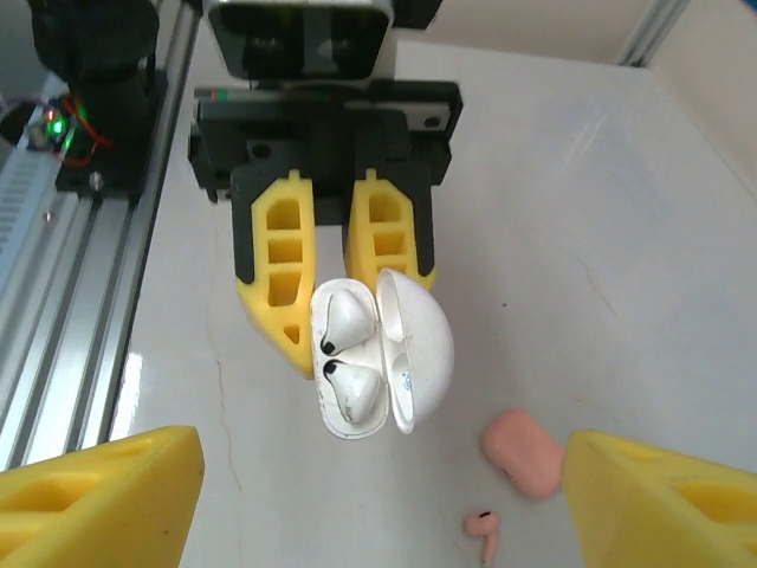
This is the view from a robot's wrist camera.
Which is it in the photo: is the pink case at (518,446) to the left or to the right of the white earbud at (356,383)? right
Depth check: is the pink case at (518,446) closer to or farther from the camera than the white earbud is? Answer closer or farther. farther
